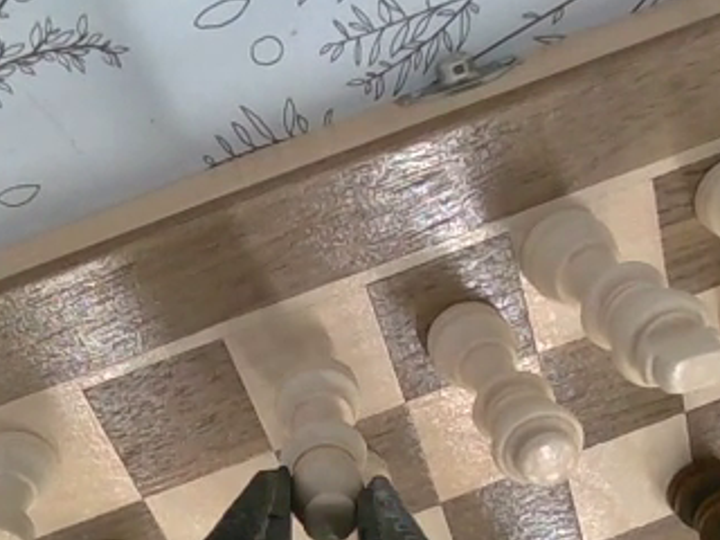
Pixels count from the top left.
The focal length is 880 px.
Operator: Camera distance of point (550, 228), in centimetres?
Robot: About 17.7cm from the camera.
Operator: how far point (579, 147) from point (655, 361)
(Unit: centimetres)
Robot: ~5.5cm
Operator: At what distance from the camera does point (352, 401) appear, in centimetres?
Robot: About 17.8cm from the camera.
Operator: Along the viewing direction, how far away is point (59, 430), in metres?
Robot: It's 0.177m away.
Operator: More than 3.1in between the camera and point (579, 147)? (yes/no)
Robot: Yes
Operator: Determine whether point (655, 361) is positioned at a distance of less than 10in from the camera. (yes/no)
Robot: Yes
